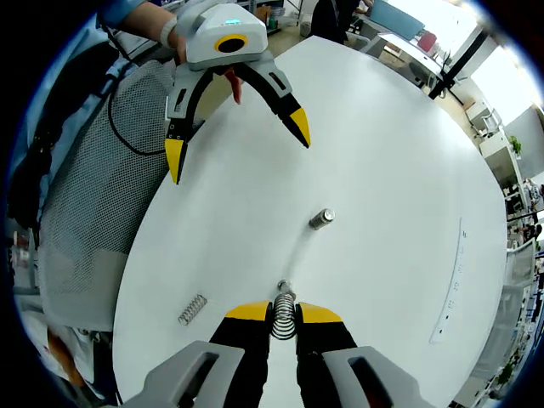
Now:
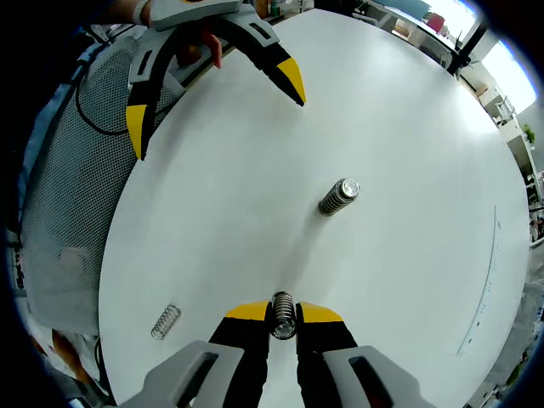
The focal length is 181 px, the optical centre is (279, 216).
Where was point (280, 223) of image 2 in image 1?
[283, 234]
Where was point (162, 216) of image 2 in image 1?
[192, 226]
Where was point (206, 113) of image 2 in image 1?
[225, 145]
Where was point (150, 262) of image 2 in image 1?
[179, 262]
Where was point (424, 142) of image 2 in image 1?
[394, 172]
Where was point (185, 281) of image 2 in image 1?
[212, 276]
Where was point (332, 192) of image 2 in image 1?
[318, 216]
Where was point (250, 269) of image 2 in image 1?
[262, 266]
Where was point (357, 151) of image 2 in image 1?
[338, 183]
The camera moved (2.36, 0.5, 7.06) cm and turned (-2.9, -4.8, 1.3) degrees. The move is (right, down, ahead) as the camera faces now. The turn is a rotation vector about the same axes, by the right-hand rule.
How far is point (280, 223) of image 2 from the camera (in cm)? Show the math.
In image 1: (283, 234)
Lens distortion: small
With the camera's turn undone = (283, 234) rotated by (2.9, 4.8, -1.3) degrees = (298, 225)
Disparity in x = 298 - 280 = 18 px
Pixels from centre = 298 - 279 = 19 px
Depth = (focal length × move right - pixels from centre × move ahead) / disparity = (181 × 2.36 - 19 × 7.06) / 18 = (427.16 - 134.14) / 18 = 293.02 / 18 = 16.3 cm
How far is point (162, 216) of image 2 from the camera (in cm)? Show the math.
In image 1: (192, 226)
Lens distortion: too large to triangulate
Depth ≈ 15.7 cm
